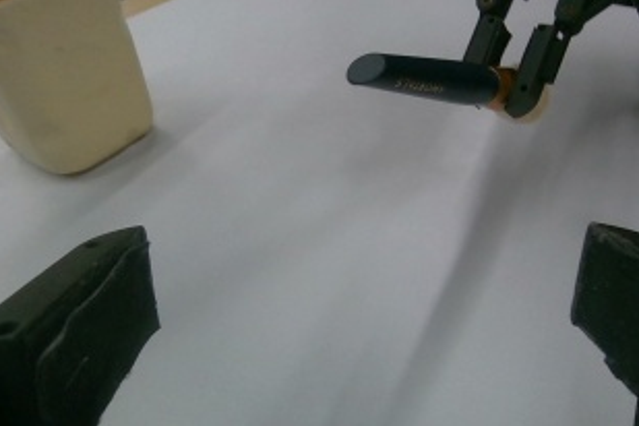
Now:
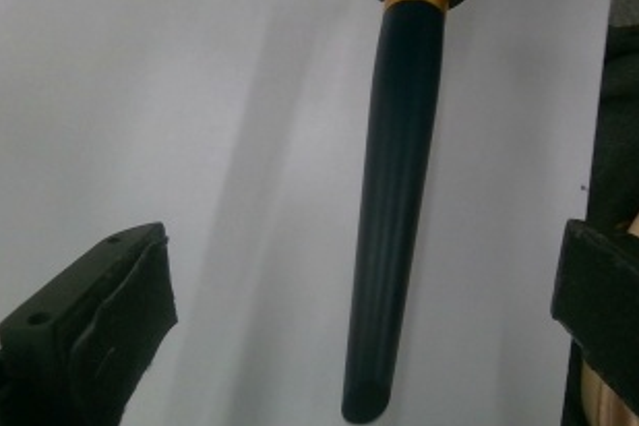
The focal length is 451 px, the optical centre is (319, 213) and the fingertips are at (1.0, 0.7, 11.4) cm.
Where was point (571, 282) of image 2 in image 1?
[593, 287]
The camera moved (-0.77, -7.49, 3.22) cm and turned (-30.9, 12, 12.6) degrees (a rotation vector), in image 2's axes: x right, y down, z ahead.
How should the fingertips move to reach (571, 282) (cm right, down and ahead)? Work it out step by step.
Same point in image 1: (593, 287)
Lens distortion: small
Corrected for the turn = (593, 287) rotated by (30.9, -12, -12.6) degrees = (476, -13)
Disparity in y = -13 - 282 = -295 px
Pixels from centre = -13 - 213 = -226 px
Depth = (focal length · move down - pixels from centre · move ahead) / disparity = (451 · (-7.49) - (-226) · 3.22) / (-295) = (-3377.99 - (-727.72)) / (-295) = -2650.27 / (-295) = 9.0 cm
Right of the camera = (x - centre x) · depth / focal length = (571 - 319) · 9.0 / 451 = 5.0 cm
Down from the camera = (y - centre y) · depth / focal length = (282 - 213) · 9.0 / 451 = 1.4 cm
From the fingertips = (right, down, depth) - fingertips = (5.0, 1.4, 9.0) - (1.0, 0.7, 11.4) = (4.0, 0.7, -2.4) cm
Between the fingers? maybe
